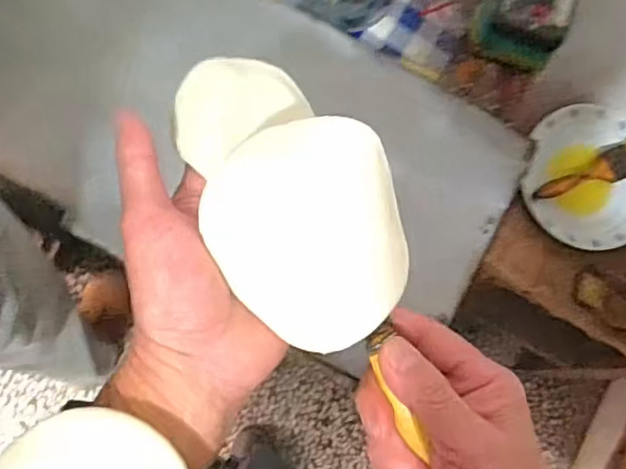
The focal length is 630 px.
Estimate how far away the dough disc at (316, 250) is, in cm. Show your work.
Edges: (314, 116), (314, 354)
Real size ≈ 11.7 cm
Size in pixels = 354 - 116 = 238 px
Distance from the camera = focal length × real size / size in pixels = 630 × 11.7 / 238 = 31.0 cm
